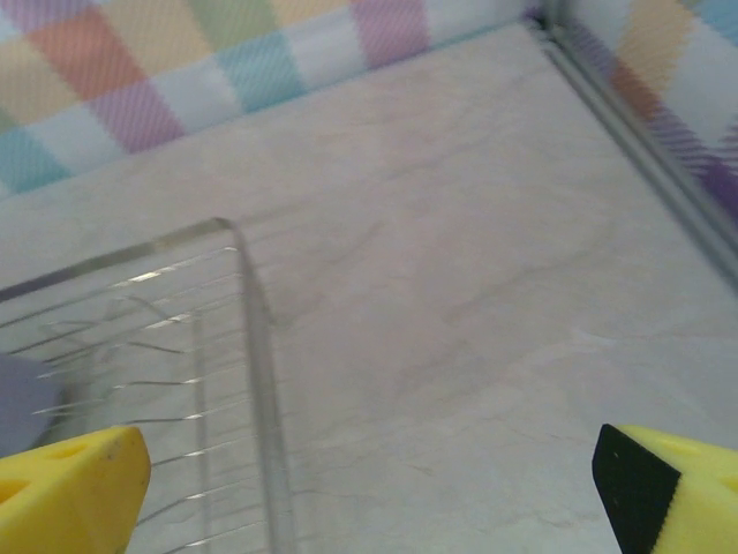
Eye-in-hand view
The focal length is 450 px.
Q: What left-right shift would put the TCP in line with the dish rack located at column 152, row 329 (centimetres)?
A: 21.2 to the left
Q: How much does the wrist need to advance for the fingertips to be even with the dish rack (centimetres)? Just the number.
A: 31.0
